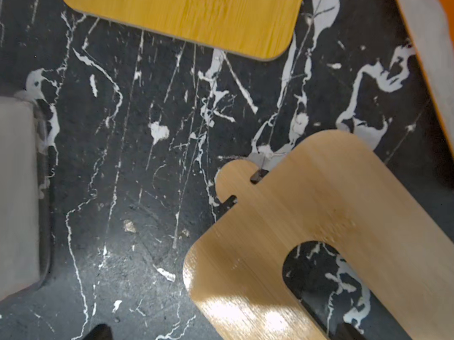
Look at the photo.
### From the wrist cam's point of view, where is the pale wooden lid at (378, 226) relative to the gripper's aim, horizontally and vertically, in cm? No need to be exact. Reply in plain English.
The move is 7 cm right and 1 cm up.

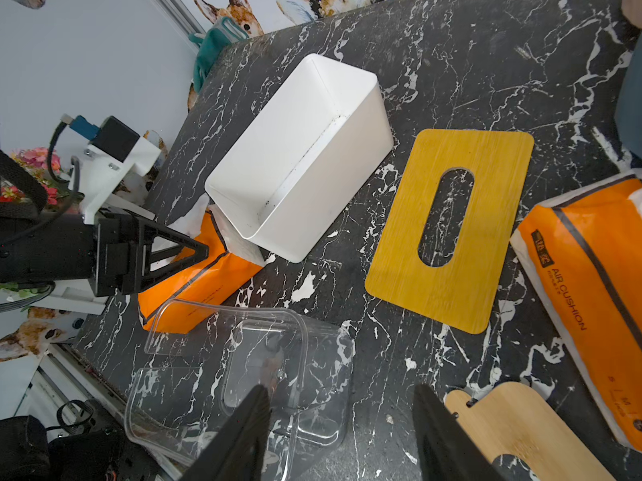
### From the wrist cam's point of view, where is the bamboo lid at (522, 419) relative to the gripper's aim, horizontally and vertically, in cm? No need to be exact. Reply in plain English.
The move is 14 cm right and 12 cm down.

